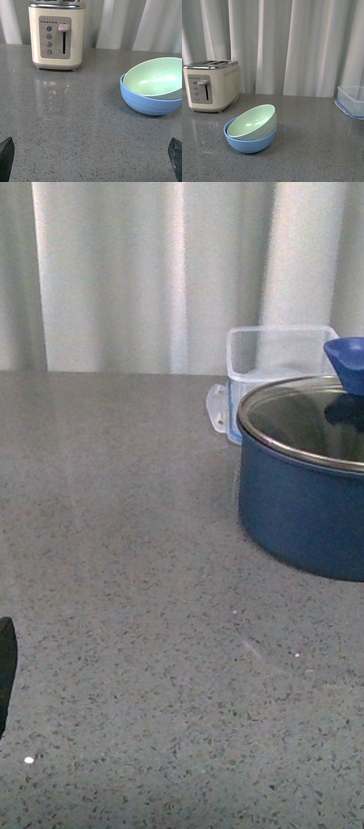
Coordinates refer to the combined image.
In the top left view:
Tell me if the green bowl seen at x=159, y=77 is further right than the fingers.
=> yes
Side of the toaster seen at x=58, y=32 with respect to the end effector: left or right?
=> left
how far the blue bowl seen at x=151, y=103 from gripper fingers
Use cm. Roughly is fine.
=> 27cm
